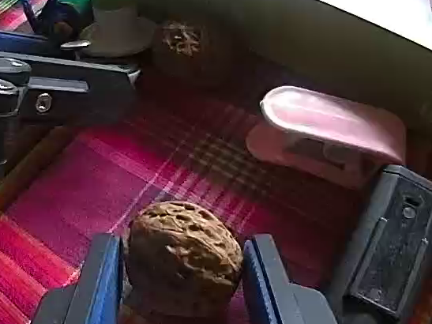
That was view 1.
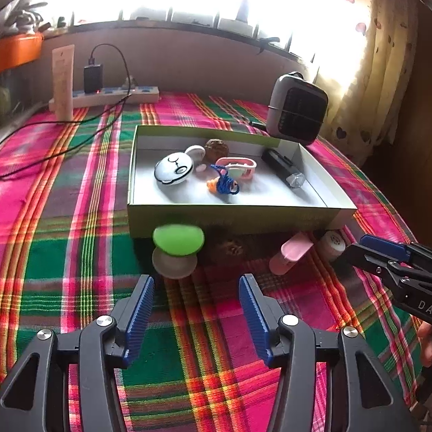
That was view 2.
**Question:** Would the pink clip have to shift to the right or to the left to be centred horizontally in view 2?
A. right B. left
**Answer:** B

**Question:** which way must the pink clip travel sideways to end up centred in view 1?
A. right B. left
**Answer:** B

